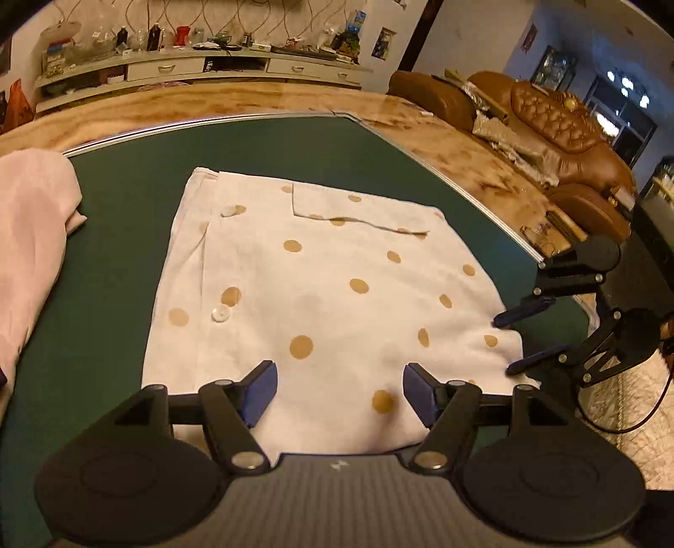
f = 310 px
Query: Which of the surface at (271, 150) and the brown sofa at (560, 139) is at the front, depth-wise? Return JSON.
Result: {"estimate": "surface at (271, 150)"}
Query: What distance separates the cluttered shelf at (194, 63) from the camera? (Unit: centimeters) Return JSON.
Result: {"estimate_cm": 130.6}
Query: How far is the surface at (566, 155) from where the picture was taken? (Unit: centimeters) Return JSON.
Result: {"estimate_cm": 140.4}
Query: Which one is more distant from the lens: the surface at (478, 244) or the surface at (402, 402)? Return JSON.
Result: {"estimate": "surface at (478, 244)"}
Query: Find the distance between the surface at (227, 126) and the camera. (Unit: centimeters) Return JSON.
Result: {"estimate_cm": 35.8}
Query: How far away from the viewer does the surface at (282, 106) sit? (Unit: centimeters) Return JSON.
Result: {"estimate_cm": 51.6}
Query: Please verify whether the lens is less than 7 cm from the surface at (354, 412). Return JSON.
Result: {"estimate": false}
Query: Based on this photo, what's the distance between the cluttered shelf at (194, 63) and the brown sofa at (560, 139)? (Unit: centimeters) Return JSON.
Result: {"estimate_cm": 224.7}
